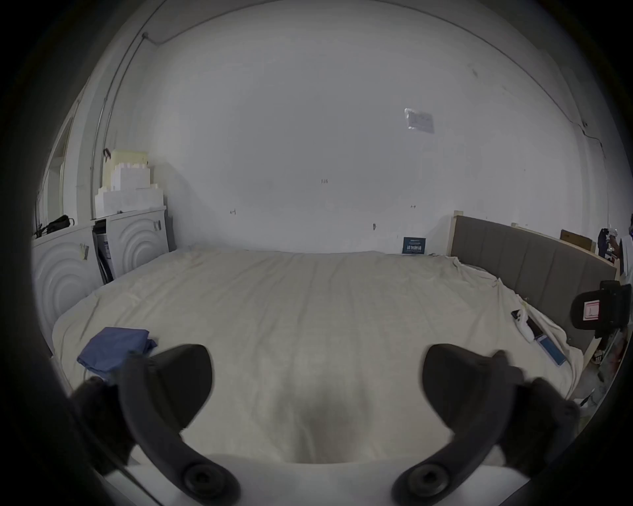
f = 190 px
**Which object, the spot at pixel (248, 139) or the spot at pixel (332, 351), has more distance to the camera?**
The farther one is the spot at pixel (248, 139).

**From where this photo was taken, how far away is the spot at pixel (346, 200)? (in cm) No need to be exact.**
I'd say 115cm.

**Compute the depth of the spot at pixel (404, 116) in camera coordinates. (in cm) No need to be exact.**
Depth: 96cm.

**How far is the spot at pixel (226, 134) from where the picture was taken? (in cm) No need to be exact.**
Close to 106cm.

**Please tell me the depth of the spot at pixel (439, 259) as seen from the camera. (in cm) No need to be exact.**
About 102cm.

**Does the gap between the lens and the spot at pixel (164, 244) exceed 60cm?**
yes

